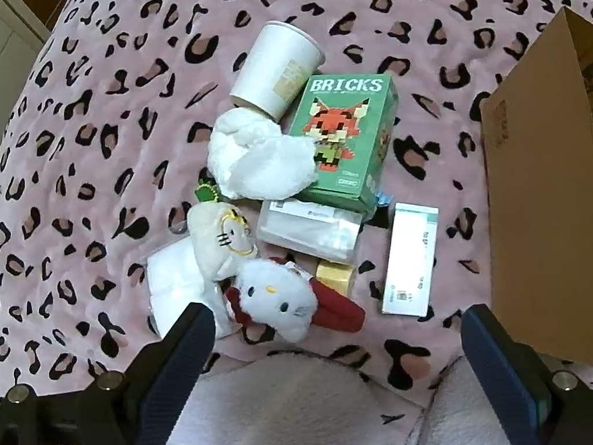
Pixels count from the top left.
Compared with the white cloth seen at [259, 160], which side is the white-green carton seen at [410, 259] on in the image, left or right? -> right
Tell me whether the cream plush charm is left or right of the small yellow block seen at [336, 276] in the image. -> left
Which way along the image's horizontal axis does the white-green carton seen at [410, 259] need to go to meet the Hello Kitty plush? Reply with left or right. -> left
